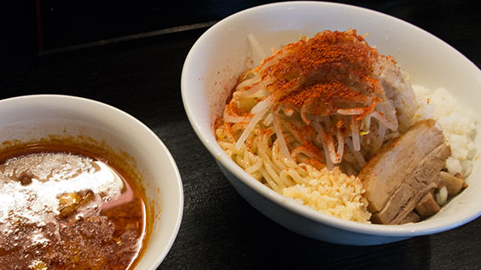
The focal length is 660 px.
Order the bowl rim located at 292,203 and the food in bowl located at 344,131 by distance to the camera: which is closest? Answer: The bowl rim
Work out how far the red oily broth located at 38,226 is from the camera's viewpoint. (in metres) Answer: 0.354 metres
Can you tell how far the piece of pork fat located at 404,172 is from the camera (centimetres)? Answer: 39.6 centimetres
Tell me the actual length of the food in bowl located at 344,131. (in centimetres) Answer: 15.3 centimetres
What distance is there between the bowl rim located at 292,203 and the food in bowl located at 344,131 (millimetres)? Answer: 86 millimetres
